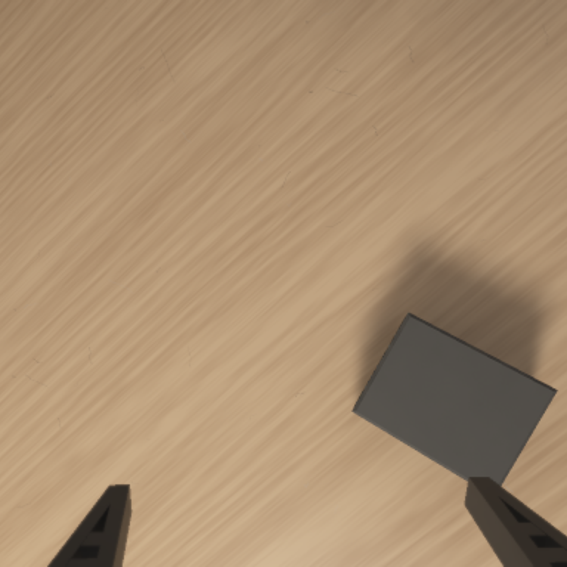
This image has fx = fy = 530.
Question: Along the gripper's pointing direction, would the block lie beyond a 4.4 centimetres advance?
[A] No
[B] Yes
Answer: B

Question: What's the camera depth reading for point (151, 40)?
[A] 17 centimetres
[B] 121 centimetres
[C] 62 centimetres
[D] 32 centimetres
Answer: D

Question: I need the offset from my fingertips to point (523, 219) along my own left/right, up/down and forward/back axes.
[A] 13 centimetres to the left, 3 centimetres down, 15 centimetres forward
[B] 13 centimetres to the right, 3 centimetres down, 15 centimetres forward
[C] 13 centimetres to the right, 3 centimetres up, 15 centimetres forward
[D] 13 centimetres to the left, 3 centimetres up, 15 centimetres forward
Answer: C

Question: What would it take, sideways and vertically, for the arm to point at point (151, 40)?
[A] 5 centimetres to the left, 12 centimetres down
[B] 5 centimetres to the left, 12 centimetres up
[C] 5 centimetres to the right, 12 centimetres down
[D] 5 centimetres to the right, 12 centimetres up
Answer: B

